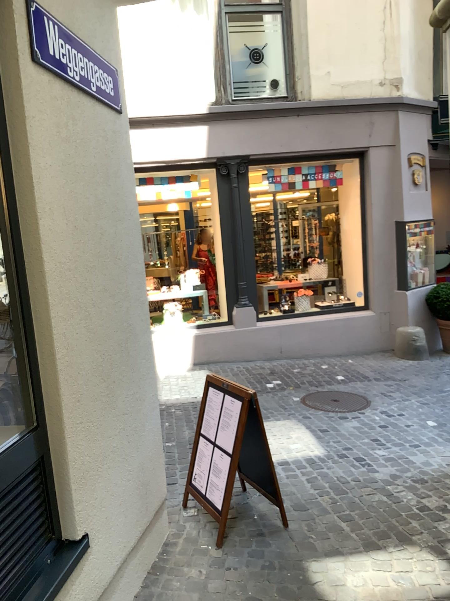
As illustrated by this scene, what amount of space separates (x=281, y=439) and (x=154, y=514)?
1.69 m

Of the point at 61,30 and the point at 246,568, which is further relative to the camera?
the point at 246,568

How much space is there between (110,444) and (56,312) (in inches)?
27.0

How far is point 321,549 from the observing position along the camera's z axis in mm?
2660

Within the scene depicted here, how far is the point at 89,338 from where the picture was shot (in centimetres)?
201

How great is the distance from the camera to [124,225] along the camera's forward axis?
8.02ft

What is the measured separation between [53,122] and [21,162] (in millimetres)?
260

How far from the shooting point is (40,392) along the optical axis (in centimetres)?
176

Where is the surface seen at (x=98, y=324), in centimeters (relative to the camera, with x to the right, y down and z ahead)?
(-53, 11, 211)

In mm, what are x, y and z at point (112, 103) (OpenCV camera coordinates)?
(-537, -923, 2379)

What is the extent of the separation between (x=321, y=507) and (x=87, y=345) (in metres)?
1.94

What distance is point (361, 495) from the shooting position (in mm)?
3229

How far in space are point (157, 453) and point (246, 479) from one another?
534mm

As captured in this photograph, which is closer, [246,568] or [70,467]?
[70,467]

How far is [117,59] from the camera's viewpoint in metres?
2.49

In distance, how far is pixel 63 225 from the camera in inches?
72.5

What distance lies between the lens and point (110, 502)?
2.09 metres

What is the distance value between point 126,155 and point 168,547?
207 cm

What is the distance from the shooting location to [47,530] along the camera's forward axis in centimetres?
174

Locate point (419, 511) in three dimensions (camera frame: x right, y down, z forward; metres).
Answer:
(1.15, 1.26, 2.98)
